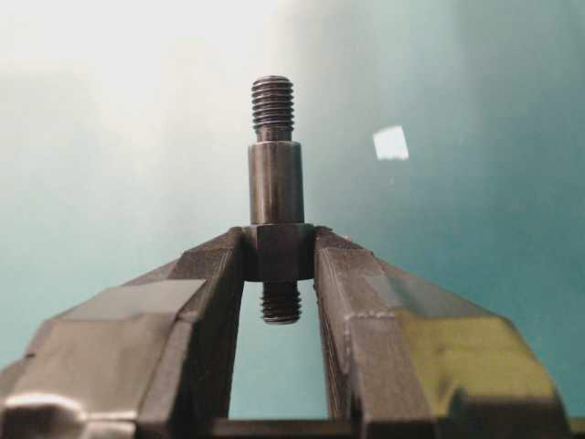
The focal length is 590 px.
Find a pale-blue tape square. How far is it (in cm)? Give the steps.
Pixel: (390, 142)
Endpoints: (374, 149), (405, 141)
Span in the image = √((405 - 374)² + (149 - 141)²) = 32 px
Real span ≈ 1.2 cm
Depth = focal length × real span / span in the image = 590 × 1.2 / 32 = 22.1 cm
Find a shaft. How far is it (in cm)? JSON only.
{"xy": [276, 197], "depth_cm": 15.6}
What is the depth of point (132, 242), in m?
0.238
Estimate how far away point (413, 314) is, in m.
0.083
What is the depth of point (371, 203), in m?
0.221
